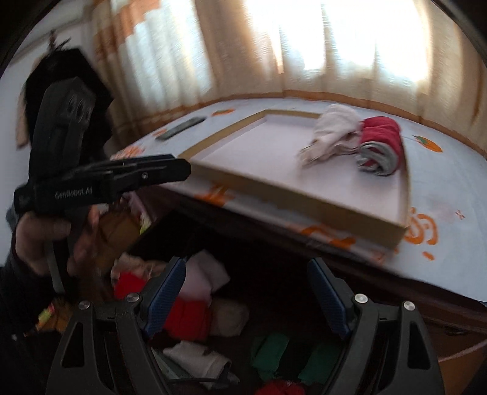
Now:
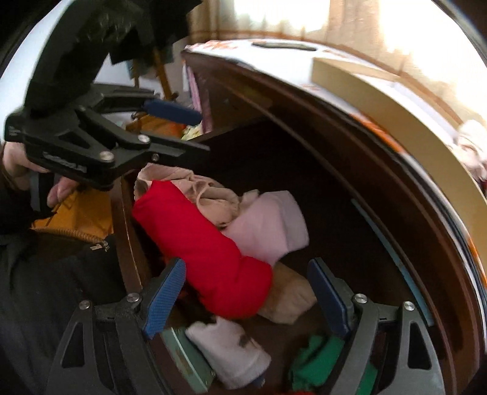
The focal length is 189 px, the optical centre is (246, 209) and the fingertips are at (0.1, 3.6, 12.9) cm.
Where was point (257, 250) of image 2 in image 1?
[193, 294]
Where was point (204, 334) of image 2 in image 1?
[173, 351]
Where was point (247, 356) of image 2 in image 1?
[206, 360]
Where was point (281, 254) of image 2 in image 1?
[210, 291]
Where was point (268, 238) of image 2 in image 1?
[197, 285]
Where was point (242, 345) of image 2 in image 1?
[204, 355]
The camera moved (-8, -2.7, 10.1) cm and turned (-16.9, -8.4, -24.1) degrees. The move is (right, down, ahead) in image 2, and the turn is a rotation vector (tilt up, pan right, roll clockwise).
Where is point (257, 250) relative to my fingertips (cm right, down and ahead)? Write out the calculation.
In image 1: (193, 294)
Lens distortion: too large to triangulate
Depth ≈ 18.8 cm
Right of the camera = (x - centre x) · depth / focal length = (257 - 246) · 18.8 / 189 = 1.1 cm
Down from the camera = (y - centre y) · depth / focal length = (250 - 209) · 18.8 / 189 = 4.1 cm
From the fingertips = (right, down, depth) - fingertips = (1.1, 4.1, 18.8) - (0.1, 3.6, 12.9) = (1.0, 0.5, 5.9) cm
If I closed now, would that point be between the fingertips? no
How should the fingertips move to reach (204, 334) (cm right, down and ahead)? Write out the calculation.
In image 1: (173, 351)
Lens distortion: too large to triangulate
Depth ≈ 12.0 cm
Right of the camera ≈ -3.3 cm
Down from the camera ≈ 9.7 cm
From the fingertips = (right, down, depth) - fingertips = (-3.3, 9.7, 12.0) - (0.1, 3.6, 12.9) = (-3.4, 6.1, -0.9) cm
If I closed now, would that point be between the fingertips? no
